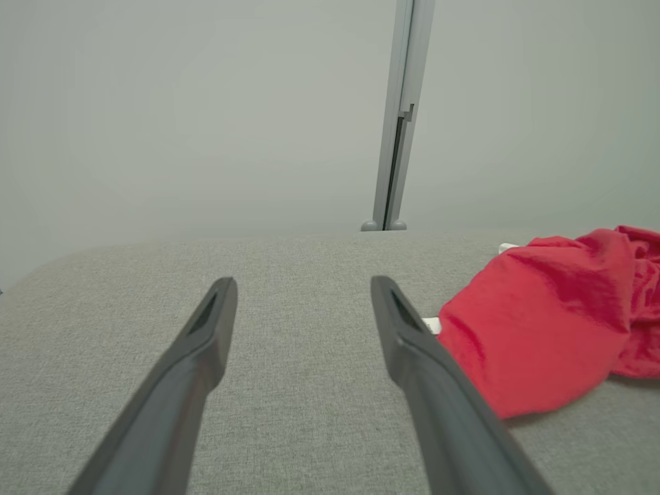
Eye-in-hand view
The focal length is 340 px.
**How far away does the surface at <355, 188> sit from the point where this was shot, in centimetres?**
78.7cm

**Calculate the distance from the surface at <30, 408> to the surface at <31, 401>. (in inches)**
0.3in

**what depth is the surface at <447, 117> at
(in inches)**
28.9in

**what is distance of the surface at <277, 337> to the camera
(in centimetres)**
27.9cm

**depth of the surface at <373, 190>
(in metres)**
0.795m

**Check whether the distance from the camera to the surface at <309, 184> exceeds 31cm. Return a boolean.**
true

